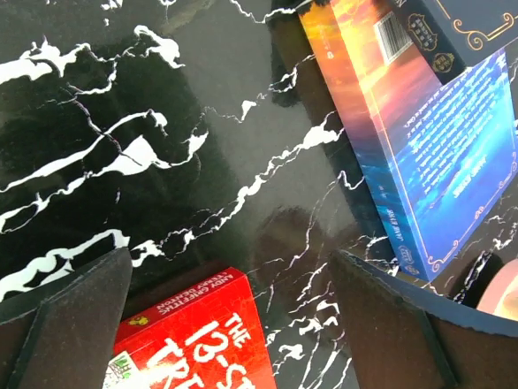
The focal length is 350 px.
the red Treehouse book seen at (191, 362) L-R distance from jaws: 0.7 in left
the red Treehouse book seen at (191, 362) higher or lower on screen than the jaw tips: lower
